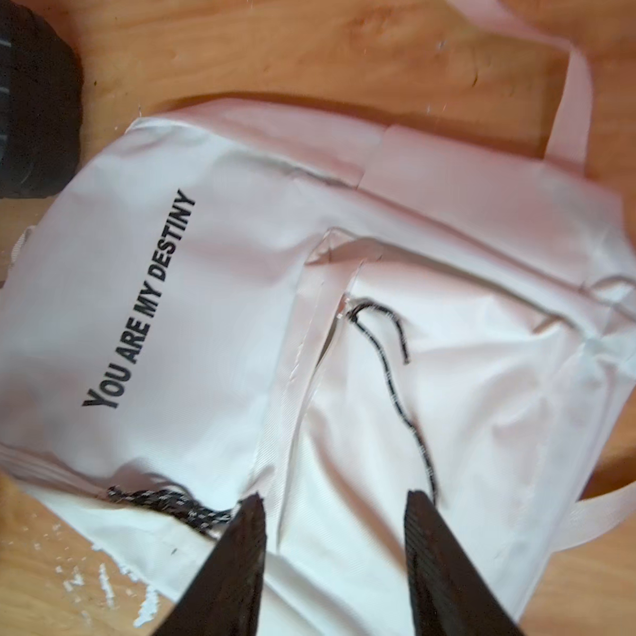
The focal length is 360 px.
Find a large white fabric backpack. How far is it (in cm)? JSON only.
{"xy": [269, 248], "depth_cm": 25.6}
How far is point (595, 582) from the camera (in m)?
0.224
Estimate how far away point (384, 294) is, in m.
0.216
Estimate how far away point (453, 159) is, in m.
0.221
